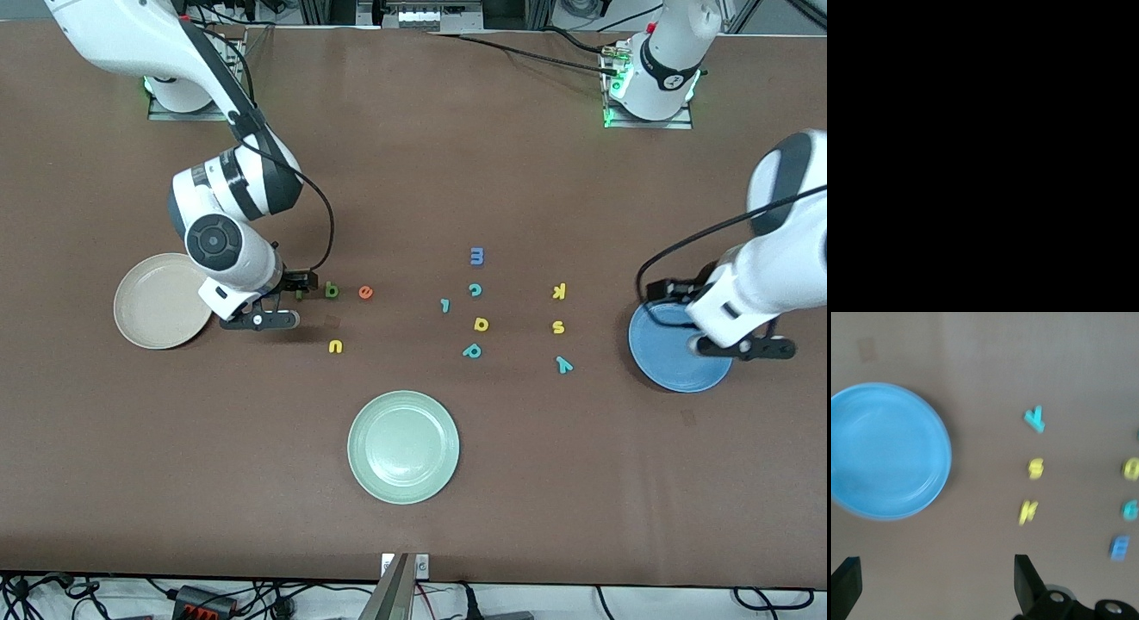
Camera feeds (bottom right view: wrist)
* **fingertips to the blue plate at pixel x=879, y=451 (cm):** 25
